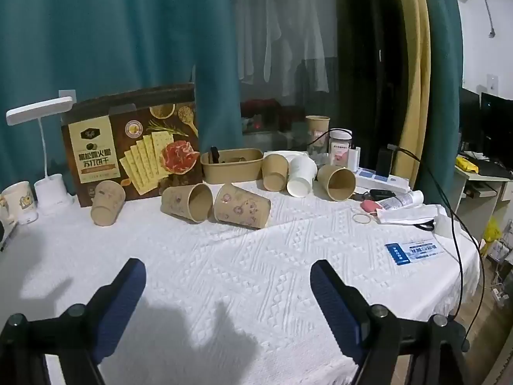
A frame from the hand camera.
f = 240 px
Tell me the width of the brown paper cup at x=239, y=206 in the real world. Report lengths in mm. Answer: Around 60 millimeters, I'd say.
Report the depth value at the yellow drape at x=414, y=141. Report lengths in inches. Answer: The depth is 29.3 inches.
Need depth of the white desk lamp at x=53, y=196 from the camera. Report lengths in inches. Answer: 21.0 inches or so.
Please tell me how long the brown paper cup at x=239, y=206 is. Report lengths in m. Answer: Somewhere around 0.095 meters.
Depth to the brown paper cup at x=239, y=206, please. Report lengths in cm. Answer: Estimated at 40.8 centimeters.
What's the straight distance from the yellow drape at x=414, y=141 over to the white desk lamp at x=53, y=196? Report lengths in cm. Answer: About 129.5 centimeters, straight-line.
